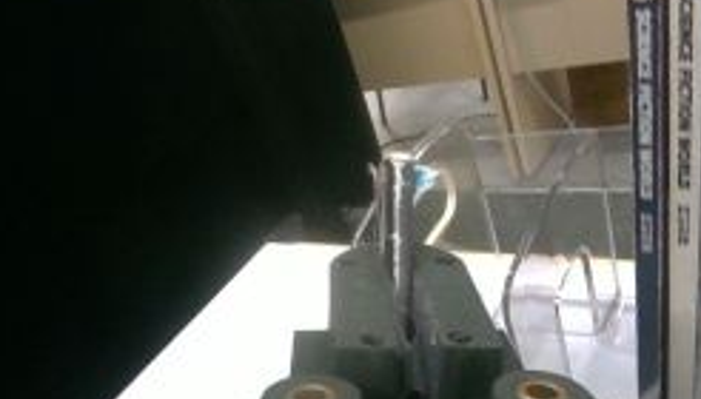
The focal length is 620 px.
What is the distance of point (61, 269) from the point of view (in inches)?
51.44

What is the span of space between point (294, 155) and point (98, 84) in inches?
20.42

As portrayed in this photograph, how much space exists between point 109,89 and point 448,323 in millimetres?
1427

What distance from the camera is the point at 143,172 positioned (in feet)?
4.78

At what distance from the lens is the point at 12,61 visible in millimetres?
1216

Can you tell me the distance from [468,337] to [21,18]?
53.88 inches

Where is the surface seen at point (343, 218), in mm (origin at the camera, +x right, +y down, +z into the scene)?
(-22, 56, 1776)

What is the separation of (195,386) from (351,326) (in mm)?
435

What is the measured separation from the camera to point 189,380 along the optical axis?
0.49m

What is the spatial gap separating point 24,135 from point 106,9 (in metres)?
0.33

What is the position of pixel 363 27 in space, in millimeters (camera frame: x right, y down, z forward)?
(35, -492, 1840)

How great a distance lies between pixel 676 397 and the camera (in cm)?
18.3

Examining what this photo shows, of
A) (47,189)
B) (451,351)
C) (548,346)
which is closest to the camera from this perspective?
(451,351)

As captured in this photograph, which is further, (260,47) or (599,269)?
(260,47)

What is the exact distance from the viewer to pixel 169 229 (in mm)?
1523

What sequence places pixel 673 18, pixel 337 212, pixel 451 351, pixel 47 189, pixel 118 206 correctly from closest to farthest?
pixel 451 351
pixel 673 18
pixel 47 189
pixel 118 206
pixel 337 212

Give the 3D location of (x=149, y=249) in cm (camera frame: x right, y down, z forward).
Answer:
(-48.6, 12.2, 147.8)

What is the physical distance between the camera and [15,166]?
122.7 cm

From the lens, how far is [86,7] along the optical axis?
4.336 feet

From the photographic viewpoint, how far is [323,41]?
1.50 m

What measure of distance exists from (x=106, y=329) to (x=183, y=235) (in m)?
0.30

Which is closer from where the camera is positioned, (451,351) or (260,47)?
(451,351)

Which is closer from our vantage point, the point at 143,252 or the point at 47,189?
the point at 47,189
